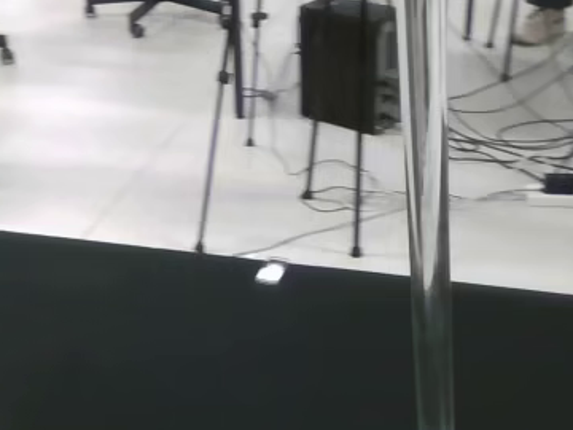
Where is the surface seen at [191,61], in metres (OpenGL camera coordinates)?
(-0.351, 0.570, -3.614)

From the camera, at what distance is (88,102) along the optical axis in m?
3.248

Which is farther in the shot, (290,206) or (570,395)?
(290,206)

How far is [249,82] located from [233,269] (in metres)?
2.532

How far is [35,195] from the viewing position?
8.688 feet

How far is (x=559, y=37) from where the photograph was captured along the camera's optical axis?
391.2 centimetres

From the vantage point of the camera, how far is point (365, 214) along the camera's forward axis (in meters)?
2.579

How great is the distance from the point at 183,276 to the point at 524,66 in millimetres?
2992

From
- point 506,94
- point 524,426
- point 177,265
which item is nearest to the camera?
point 524,426

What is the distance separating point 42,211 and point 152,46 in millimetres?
1366

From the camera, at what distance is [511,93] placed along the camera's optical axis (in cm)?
339.6

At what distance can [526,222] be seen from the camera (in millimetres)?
2562

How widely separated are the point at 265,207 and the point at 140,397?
74.13 inches

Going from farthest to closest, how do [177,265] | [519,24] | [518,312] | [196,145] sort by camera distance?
[519,24]
[196,145]
[177,265]
[518,312]

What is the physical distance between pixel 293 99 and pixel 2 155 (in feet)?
3.220

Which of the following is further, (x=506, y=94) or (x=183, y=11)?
(x=183, y=11)

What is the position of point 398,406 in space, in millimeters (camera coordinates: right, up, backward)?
(82, -140, -708)

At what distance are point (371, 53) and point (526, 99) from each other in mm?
736

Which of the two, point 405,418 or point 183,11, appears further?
point 183,11

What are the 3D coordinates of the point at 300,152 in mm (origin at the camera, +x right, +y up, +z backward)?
(40, 188, -2907)

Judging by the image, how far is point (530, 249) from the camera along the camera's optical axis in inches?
95.85

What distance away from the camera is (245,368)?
74.9cm

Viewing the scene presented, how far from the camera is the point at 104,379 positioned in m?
0.736
